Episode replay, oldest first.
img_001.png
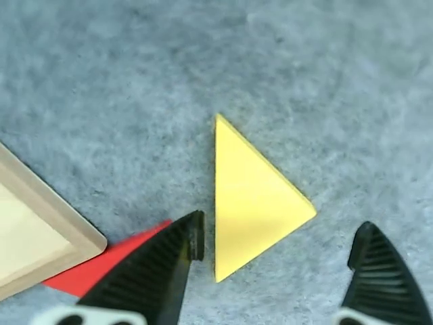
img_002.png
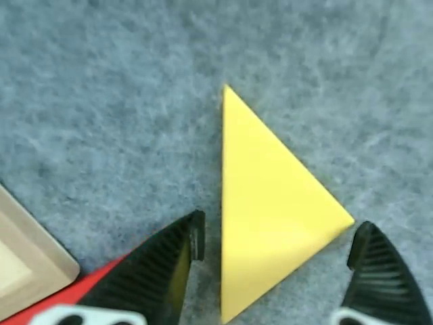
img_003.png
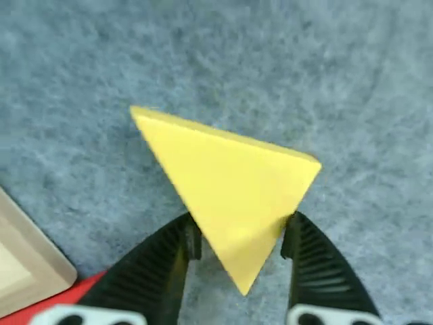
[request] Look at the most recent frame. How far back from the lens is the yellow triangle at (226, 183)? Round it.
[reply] 10 cm
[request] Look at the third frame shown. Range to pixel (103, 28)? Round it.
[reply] 10 cm
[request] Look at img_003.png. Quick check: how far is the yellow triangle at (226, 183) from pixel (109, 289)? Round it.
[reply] 5 cm
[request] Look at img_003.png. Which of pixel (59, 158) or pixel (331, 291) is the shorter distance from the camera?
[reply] Pixel (331, 291)
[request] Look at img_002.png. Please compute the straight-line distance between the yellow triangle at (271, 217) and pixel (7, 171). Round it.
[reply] 10 cm
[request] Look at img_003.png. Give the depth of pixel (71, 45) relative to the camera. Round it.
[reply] 10 cm
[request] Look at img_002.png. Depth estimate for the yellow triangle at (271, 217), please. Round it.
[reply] 11 cm
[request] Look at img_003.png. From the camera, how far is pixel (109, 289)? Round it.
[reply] 8 cm
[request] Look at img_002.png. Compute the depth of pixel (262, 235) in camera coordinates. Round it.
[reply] 11 cm
